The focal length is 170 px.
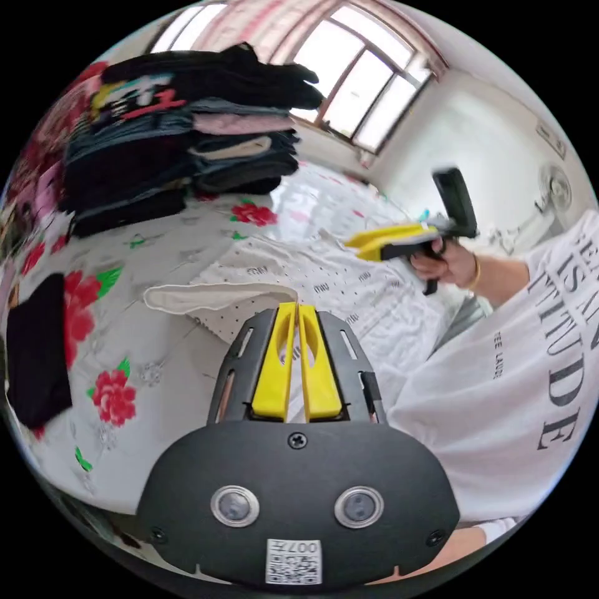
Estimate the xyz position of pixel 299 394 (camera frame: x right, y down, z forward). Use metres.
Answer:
(-0.005, 0.134, 0.243)

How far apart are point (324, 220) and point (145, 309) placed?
0.674 m

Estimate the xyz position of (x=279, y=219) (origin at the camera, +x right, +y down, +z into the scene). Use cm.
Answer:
(-7.8, -28.8, 54.7)

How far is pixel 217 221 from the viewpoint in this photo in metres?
0.428

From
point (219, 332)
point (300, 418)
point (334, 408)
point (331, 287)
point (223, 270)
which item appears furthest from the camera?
point (331, 287)

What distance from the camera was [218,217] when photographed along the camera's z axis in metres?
0.438

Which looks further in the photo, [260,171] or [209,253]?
[260,171]

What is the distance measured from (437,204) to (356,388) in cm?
262.0

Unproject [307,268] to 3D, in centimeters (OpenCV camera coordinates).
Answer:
(1.1, -9.1, 42.9)

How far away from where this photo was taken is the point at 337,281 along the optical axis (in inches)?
17.94

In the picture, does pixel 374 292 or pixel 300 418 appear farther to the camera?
pixel 374 292

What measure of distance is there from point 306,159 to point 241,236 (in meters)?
2.000

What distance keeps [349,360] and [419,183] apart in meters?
2.687

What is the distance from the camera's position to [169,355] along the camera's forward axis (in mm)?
213

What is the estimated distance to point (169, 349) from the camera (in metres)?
0.218

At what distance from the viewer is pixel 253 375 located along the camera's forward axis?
0.071 meters

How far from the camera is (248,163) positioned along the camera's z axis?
18.84 inches

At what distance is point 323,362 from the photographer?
0.263 ft

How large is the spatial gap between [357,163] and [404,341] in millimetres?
2597

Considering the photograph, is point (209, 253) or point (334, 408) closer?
point (334, 408)

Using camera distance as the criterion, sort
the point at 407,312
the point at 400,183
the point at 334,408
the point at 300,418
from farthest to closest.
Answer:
the point at 400,183, the point at 407,312, the point at 300,418, the point at 334,408

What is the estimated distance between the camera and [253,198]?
58.1cm

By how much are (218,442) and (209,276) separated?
331 millimetres
